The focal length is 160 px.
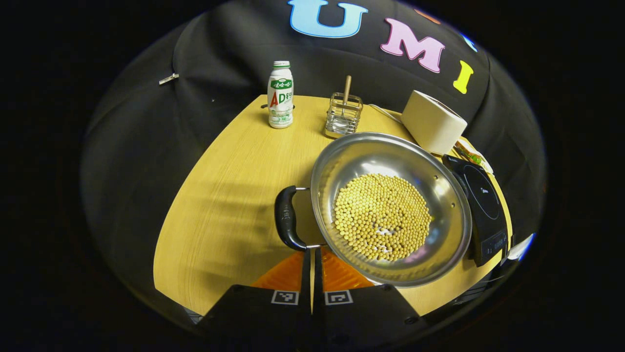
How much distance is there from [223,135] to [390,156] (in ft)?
1.267

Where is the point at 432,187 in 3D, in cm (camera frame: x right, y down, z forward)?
(24.7, 1.9, 25.0)

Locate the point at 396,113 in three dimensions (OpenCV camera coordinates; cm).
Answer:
(38.6, -33.6, 57.4)

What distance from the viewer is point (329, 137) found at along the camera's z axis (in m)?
0.372

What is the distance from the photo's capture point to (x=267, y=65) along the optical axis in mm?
466

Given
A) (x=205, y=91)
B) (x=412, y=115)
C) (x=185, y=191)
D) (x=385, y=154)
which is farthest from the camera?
(x=205, y=91)

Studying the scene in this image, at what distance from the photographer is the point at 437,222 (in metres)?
0.212

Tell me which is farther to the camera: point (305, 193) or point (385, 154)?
point (385, 154)

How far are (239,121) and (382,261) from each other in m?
0.490

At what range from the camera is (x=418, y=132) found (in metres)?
0.398

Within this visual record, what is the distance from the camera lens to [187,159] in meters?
0.550

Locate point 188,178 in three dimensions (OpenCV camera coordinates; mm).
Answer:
(-236, -1, 231)

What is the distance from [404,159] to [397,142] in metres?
0.043

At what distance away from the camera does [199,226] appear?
180mm

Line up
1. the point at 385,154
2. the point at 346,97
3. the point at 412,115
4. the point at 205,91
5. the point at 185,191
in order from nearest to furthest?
the point at 185,191 < the point at 385,154 < the point at 346,97 < the point at 412,115 < the point at 205,91

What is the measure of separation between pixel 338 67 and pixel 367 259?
747 mm

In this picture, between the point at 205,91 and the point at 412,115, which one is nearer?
the point at 412,115

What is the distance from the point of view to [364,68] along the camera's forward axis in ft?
1.641

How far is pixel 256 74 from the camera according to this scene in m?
0.490

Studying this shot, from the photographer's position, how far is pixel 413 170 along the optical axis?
0.899 ft

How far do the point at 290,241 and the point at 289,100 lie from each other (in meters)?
0.337

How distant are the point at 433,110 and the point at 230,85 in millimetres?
780

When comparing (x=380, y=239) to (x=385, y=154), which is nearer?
(x=380, y=239)
